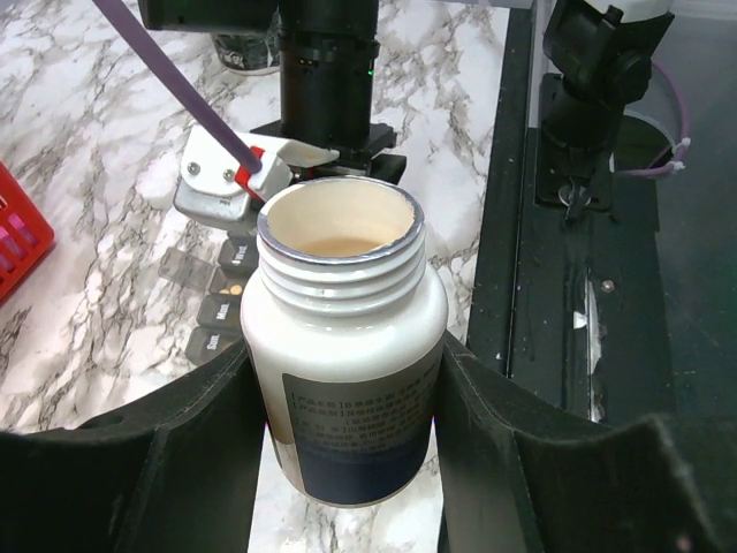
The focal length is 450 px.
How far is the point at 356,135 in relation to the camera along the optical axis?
0.275 meters

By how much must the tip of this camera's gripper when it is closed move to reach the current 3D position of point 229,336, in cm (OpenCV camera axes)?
(-10.5, 2.5, 20.5)

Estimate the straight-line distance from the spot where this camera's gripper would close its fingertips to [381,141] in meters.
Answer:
0.178

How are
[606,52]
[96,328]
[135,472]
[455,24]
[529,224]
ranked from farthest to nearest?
1. [455,24]
2. [529,224]
3. [96,328]
4. [606,52]
5. [135,472]

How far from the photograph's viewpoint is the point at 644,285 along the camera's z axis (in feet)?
1.264

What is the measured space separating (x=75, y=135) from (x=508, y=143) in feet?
1.582

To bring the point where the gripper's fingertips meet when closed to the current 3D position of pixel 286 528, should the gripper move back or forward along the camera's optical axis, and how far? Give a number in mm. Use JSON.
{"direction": "forward", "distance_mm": 151}

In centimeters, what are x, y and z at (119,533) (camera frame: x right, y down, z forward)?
(-3.6, 3.5, 6.3)

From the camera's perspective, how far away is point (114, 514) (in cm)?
6.0

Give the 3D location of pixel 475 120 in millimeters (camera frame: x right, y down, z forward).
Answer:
(115, -179, 500)

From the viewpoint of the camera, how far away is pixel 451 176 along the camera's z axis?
18.04 inches

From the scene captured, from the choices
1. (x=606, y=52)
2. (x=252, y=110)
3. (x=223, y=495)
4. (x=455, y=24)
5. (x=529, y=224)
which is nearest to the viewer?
(x=223, y=495)

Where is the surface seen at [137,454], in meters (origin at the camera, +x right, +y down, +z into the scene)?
(-0.033, 0.024, 0.062)

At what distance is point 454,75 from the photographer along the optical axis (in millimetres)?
541

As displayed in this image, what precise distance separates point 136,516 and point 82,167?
52.2 cm

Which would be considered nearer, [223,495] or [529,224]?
[223,495]

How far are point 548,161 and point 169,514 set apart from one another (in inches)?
18.29

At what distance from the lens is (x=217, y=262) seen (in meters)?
0.411

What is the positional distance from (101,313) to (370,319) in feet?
1.233

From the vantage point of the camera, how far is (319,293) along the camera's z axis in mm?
86

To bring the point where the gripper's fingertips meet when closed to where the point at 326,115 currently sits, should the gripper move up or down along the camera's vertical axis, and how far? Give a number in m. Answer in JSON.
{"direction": "up", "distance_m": 0.115}

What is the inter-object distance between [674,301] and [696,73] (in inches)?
13.01

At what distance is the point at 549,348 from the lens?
363 millimetres

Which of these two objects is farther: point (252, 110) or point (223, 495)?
point (252, 110)

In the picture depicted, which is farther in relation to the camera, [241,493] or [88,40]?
[88,40]

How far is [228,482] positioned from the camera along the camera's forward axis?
10.0cm

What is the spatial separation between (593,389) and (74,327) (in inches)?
16.80
